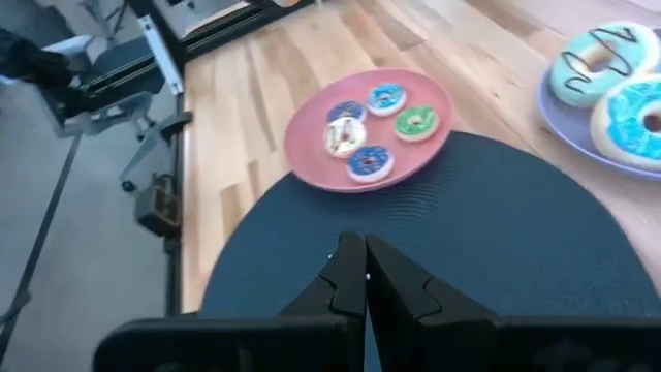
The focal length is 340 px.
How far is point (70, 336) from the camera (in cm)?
146.8
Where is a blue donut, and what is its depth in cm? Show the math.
Position in the image: (368, 160)
Edge pixels: (349, 169), (386, 151)
Apparent span = sqrt((386 - 349)**2 + (169 - 151)**2) = 41 px
True span ~ 4.4 cm
Distance = focal length * true span / apparent span = 340 * 4.4 / 41 = 36.5 cm
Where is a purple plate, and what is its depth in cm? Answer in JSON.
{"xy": [568, 119], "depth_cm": 33.1}
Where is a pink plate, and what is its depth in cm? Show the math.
Position in the image: (317, 168)
Edge pixels: (285, 154), (450, 107)
Apparent span = sqrt((450 - 285)**2 + (154 - 107)**2) = 172 px
True span ~ 19.3 cm
Distance = focal length * true span / apparent span = 340 * 19.3 / 172 = 38.2 cm
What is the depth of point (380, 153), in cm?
35.7
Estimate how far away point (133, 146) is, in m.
2.169
